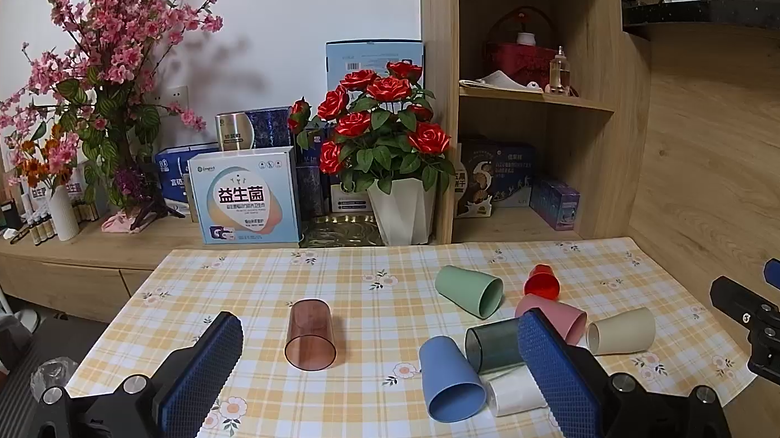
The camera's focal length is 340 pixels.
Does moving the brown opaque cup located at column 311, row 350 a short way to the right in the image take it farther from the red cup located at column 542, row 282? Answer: No.
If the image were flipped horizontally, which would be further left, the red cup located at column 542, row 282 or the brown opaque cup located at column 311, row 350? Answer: The red cup.
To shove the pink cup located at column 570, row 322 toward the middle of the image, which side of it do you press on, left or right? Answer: Right.
